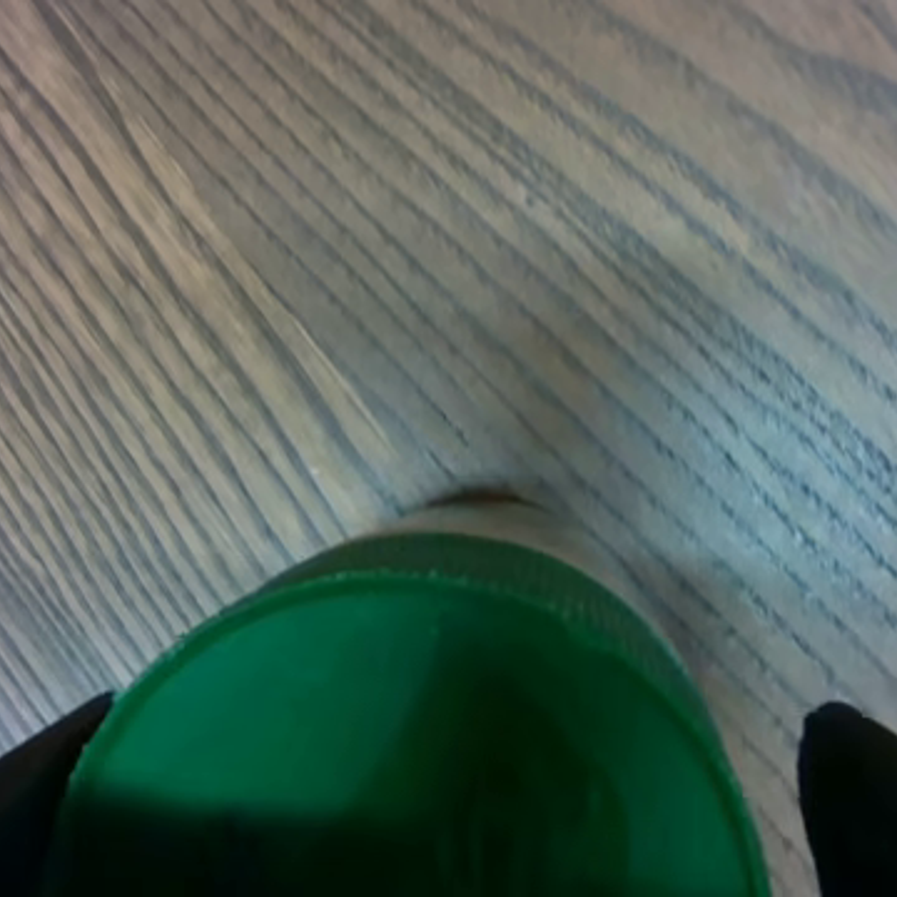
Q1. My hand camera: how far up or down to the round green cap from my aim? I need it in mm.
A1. 20 mm up

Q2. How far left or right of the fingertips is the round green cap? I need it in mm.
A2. 6 mm left

